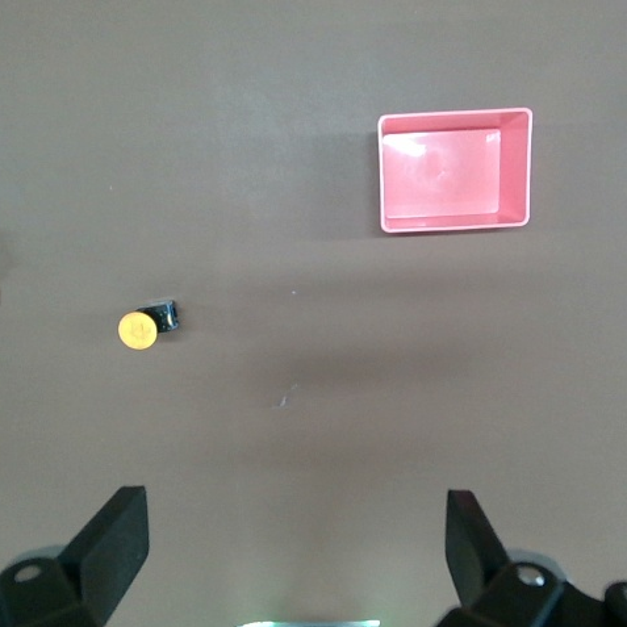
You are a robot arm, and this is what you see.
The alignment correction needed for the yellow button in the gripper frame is 7.3 inches to the left and 0.3 inches up.
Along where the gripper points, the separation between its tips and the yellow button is 13.9 inches.
